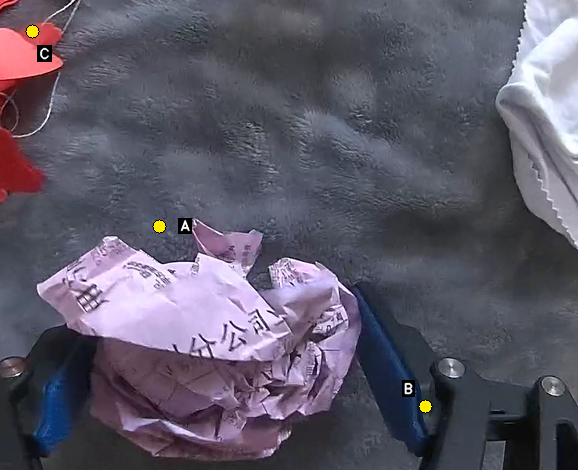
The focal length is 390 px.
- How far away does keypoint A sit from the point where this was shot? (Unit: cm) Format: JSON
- {"value_cm": 10.9}
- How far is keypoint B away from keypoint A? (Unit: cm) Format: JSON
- {"value_cm": 8.6}
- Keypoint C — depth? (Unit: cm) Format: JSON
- {"value_cm": 9.9}
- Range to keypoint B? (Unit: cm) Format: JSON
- {"value_cm": 7.3}
